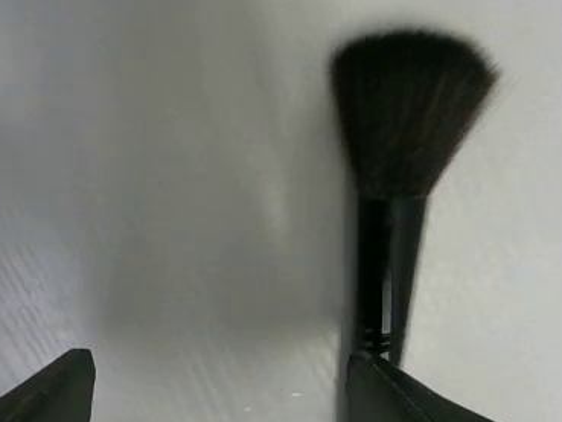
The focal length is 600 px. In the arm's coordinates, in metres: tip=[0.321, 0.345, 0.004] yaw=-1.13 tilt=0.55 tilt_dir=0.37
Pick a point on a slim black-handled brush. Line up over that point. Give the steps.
Slim black-handled brush: at (410, 87)
Going straight down, the gripper lands at: (216, 325)
Gap right in the picture ≈ 0.050 m
Gap up in the picture ≈ 0.065 m
Picture right, in the arm's axes = (cos(yaw), sin(yaw)) = (cos(-1.13), sin(-1.13)) = (0.427, -0.904)
Picture up, in the arm's axes = (-sin(yaw), cos(yaw)) = (0.904, 0.427)
Move = gap right * picture right + gap up * picture up = 0.050 * (0.427, -0.904) + 0.065 * (0.904, 0.427) = (0.080, -0.017) m
Target = tip + move = (0.321, 0.345) + (0.080, -0.017) = (0.401, 0.328) m
Distance to move = sqrt(0.080^2 + (-0.017)^2) = 0.082 m
Lined up before the move (within 0.02 m)? 0.082 >= 0.02, so no
